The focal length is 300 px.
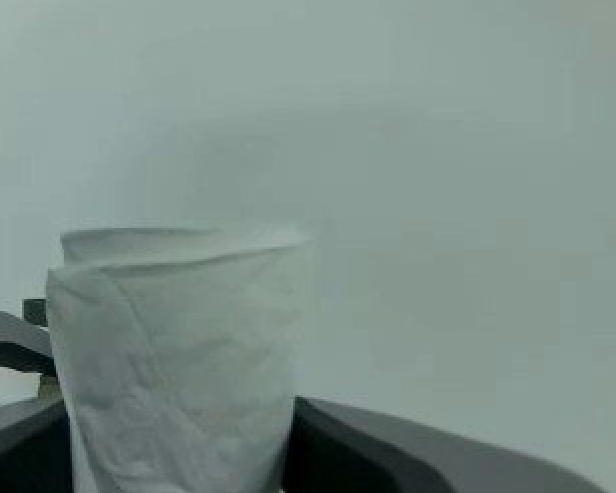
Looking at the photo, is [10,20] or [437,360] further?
[10,20]

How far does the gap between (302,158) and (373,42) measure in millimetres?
152

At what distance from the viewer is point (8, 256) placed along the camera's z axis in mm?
255

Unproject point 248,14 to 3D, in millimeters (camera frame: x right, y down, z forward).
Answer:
(-47, -267, 300)

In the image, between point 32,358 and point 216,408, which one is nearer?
point 216,408

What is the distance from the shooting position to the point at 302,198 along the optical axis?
270 mm

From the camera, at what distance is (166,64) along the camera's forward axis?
0.290m

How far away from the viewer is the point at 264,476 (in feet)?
0.293

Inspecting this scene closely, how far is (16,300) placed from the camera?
24.8cm

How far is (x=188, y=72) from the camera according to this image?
0.945 feet

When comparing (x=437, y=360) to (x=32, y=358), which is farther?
(x=437, y=360)

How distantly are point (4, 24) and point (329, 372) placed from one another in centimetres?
83.0

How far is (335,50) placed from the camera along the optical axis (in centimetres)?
29.2

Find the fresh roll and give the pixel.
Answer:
[182, 388]

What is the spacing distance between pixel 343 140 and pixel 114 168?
237 millimetres

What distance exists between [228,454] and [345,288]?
0.190 m

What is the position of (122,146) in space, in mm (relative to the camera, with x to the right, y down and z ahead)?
(-194, -114, 276)

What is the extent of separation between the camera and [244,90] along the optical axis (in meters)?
0.285
